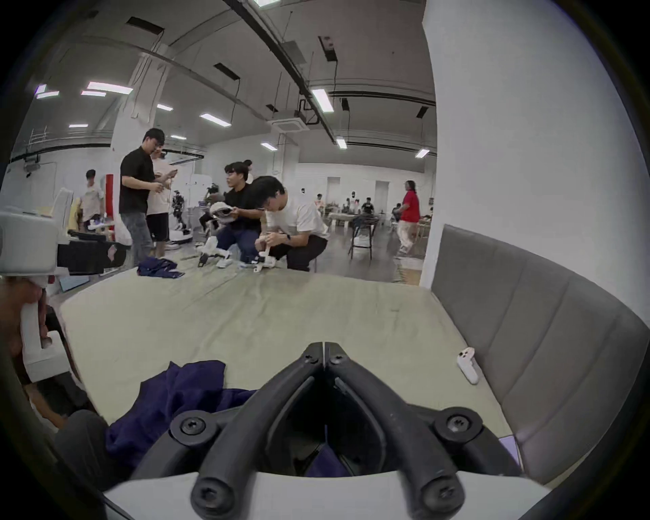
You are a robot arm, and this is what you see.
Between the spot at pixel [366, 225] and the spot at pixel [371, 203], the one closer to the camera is the spot at pixel [366, 225].
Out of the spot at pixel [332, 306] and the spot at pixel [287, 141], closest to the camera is the spot at pixel [332, 306].
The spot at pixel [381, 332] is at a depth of sixty-three centimetres.
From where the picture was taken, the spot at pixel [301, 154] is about eight hundred four centimetres away.
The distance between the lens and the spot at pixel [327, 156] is seven hundred ninety centimetres.
